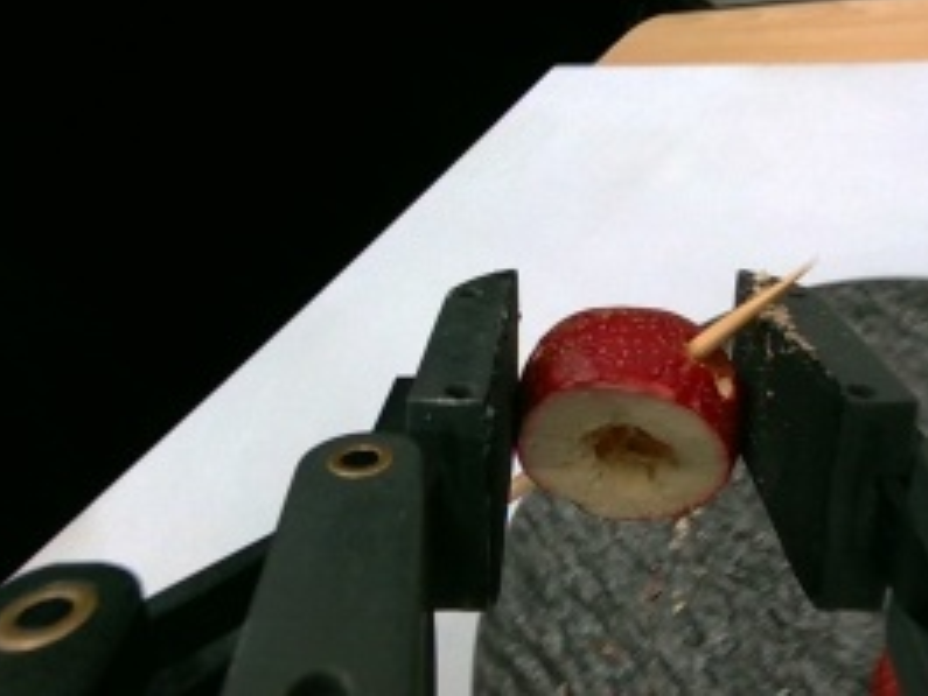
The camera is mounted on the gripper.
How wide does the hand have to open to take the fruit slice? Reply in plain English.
0.026 meters, roughly.
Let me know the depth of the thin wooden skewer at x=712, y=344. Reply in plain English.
It's 0.096 meters away.
